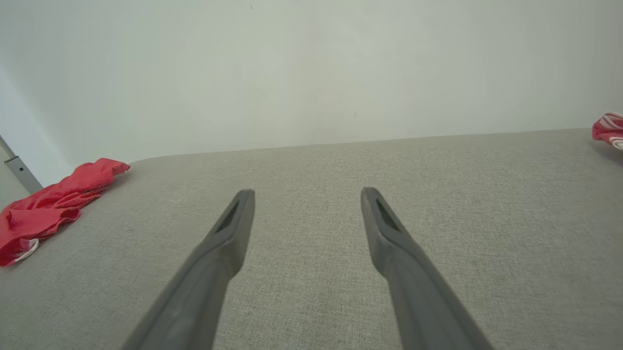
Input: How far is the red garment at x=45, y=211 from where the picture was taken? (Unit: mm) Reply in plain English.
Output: The red garment at x=45, y=211 appears at a camera distance of 396 mm.
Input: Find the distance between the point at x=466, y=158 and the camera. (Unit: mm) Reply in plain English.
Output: The depth of the point at x=466, y=158 is 326 mm.
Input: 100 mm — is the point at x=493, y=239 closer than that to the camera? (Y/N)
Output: N
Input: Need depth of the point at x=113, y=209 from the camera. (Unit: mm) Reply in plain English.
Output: The camera is separated from the point at x=113, y=209 by 396 mm.
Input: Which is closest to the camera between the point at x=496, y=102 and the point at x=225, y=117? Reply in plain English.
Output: Of the point at x=225, y=117 and the point at x=496, y=102, the one nearer the lens is the point at x=496, y=102.
